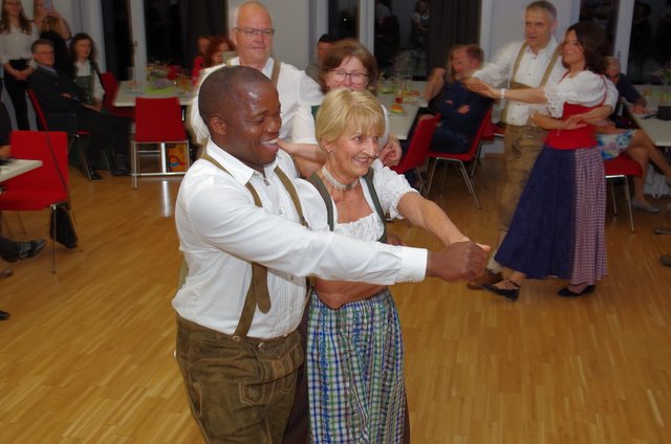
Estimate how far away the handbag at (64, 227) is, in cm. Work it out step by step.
Opposite edges: (57, 205), (71, 249)
Actual size ≈ 34.8 cm
Size in pixels = √((71 − 57)² + (249 − 205)²) = 46 px
Focal length ≈ 770 px
Distance = focal length × actual size ÷ size in pixels = 770 × 34.8 ÷ 46 = 582.5 cm
